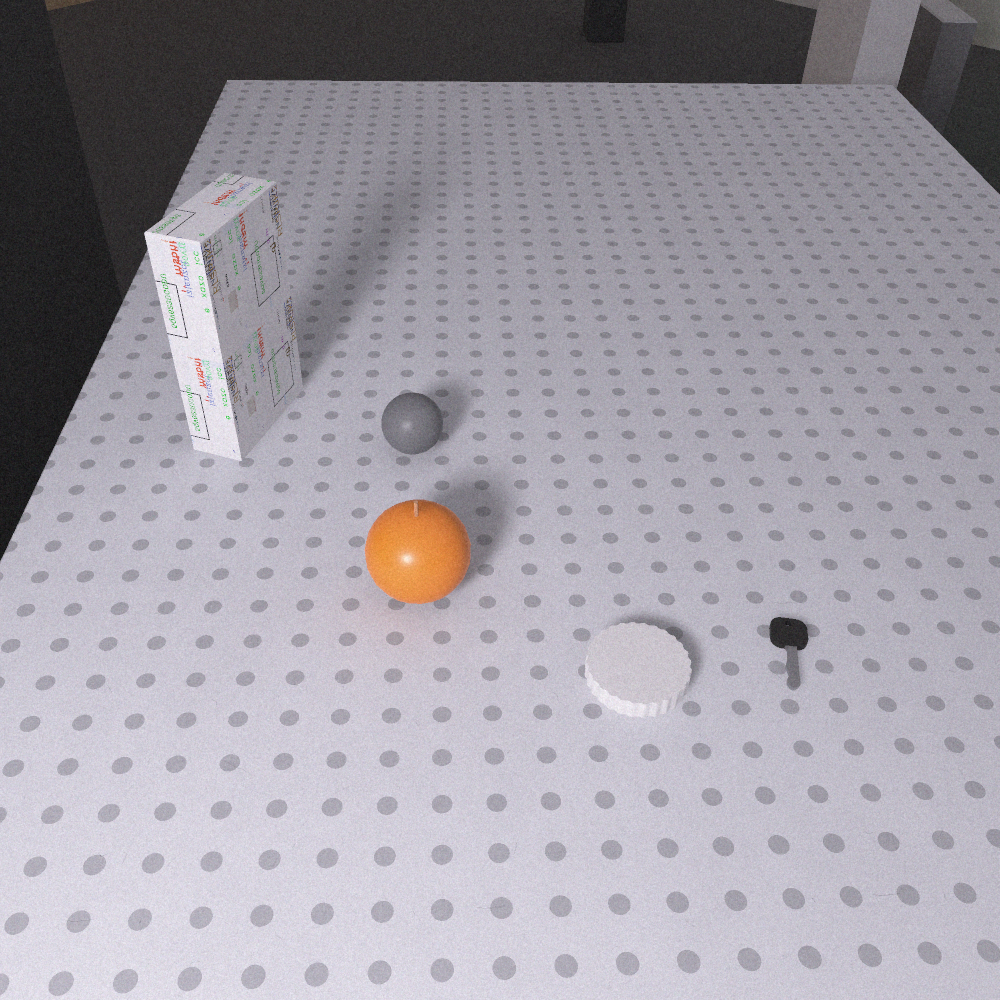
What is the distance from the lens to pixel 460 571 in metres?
0.571

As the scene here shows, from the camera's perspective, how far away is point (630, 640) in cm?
55.9

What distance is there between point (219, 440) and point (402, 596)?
0.202m

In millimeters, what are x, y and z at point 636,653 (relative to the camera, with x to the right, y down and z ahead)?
(76, 85, 552)

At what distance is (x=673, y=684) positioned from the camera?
1.759ft

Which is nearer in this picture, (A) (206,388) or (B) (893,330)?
(A) (206,388)

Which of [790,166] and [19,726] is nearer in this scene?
[19,726]

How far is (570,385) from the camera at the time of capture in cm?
76.7

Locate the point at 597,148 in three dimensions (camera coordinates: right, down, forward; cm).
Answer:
(10.9, -39.5, 111.8)

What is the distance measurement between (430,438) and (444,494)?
41 millimetres

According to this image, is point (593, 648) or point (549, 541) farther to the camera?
point (549, 541)

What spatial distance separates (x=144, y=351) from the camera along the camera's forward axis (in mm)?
789

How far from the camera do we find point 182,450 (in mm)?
696

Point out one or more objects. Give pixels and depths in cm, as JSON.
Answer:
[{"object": "box", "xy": [228, 312], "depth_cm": 62.7}, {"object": "key", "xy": [790, 643], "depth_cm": 57.0}]

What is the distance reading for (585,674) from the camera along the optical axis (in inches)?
21.74

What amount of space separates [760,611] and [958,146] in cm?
261.4

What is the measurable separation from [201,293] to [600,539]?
29.0 centimetres

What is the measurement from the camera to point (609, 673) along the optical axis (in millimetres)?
541
